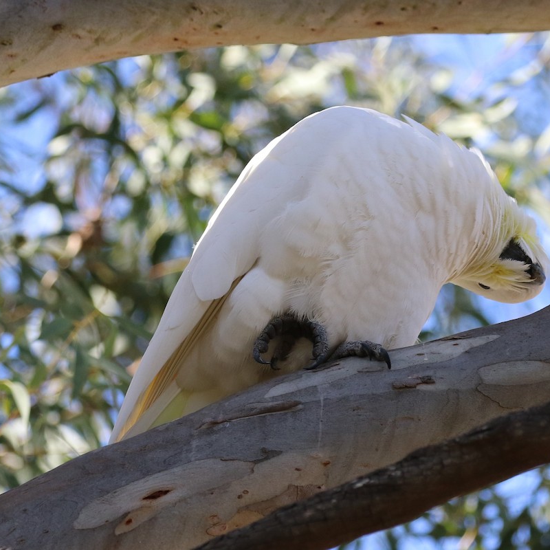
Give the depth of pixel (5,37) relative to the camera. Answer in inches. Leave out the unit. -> 37.9
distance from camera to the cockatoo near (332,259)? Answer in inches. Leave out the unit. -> 41.9
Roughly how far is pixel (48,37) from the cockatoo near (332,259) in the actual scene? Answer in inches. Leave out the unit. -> 10.8
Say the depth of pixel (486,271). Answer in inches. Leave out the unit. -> 49.8
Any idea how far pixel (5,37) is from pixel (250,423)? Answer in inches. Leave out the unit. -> 13.0
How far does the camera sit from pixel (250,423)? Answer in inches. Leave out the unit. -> 36.3
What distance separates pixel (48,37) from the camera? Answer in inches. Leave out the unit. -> 38.6
